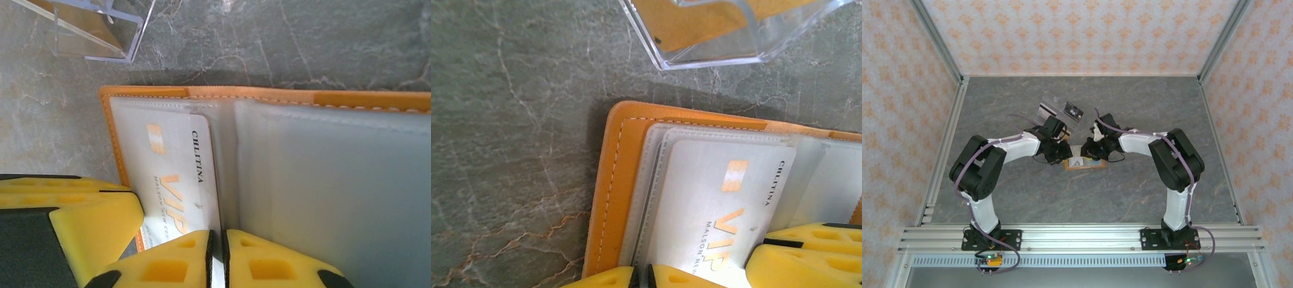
Query: Does the pale card at pixel (713, 208) appear on the left or right relative to the tool tip?
Result: right
Query: The card holder at pixel (601, 215), relative to the gripper: left side or right side?
Result: left
Query: Vertically, in the tool's frame, how far is it from the tool tip's line to the card holder at pixel (601, 215) (centimetres)? Leave out the unit. Count down as positive.
Result: -2.6
Query: How far forward, along the gripper's axis, is the pale card at pixel (713, 208) from the tips of the jaws (centimetres)? Leave out the unit.
Result: 1.0
Query: Tell me the distance from the camera to the card holder at pixel (601, 215). In centimetres, please. Leave out the unit.
Result: 8.1
